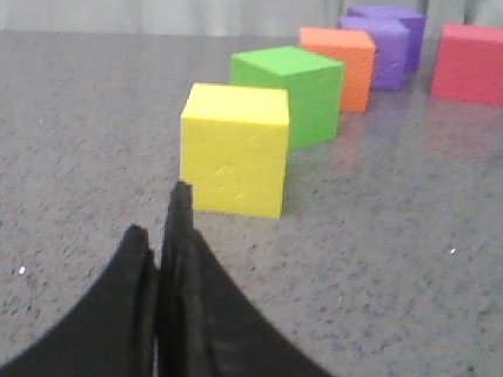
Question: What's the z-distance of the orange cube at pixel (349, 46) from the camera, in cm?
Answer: The camera is 48.1 cm from the orange cube at pixel (349, 46).

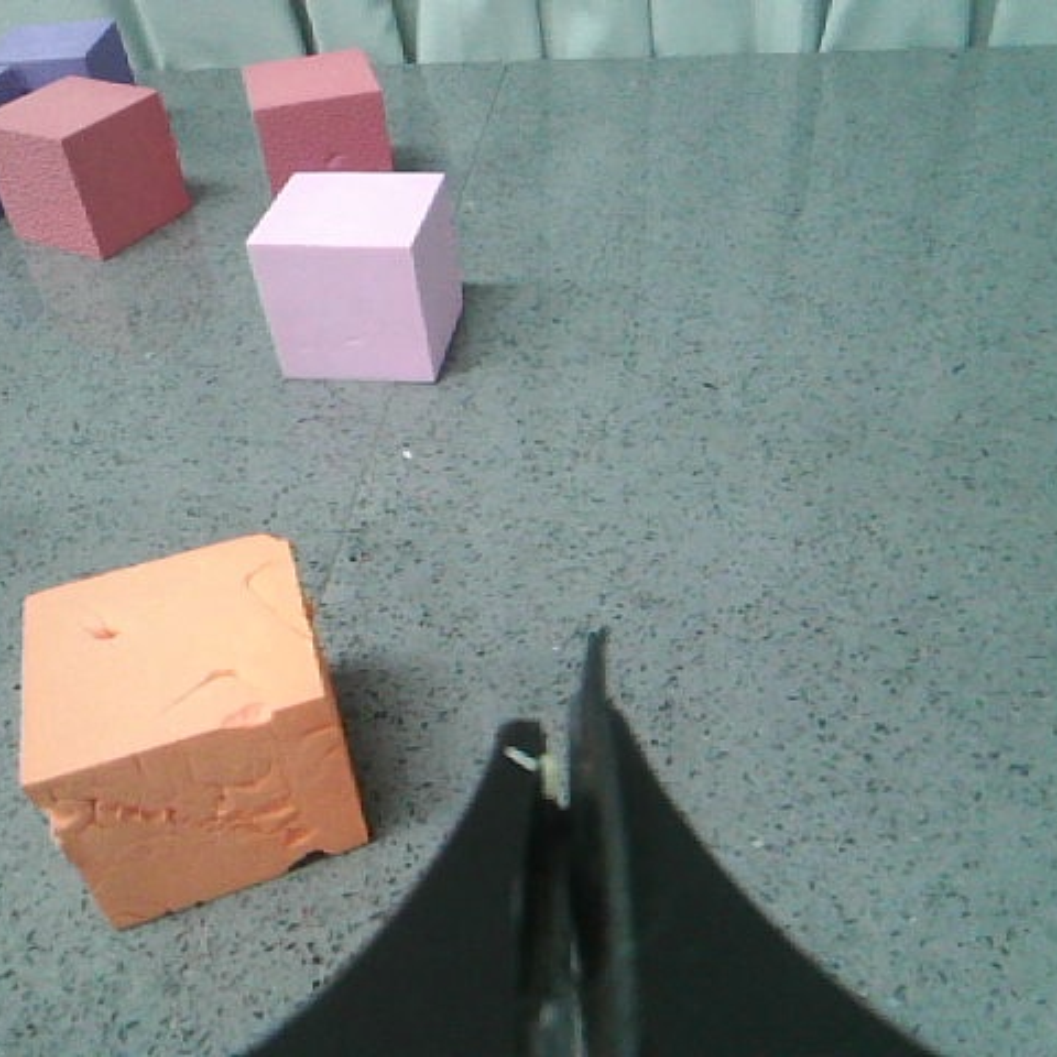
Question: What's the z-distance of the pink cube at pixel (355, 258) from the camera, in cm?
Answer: The camera is 39.5 cm from the pink cube at pixel (355, 258).

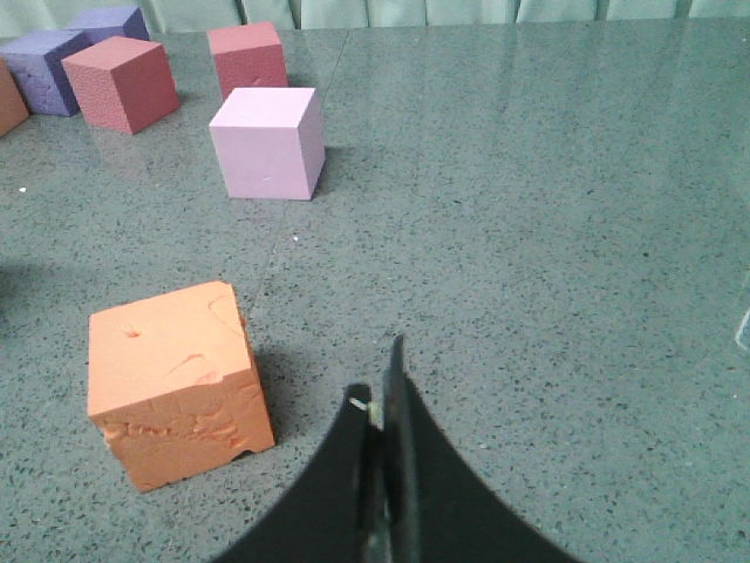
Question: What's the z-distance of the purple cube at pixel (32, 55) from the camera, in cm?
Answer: The camera is 51.6 cm from the purple cube at pixel (32, 55).

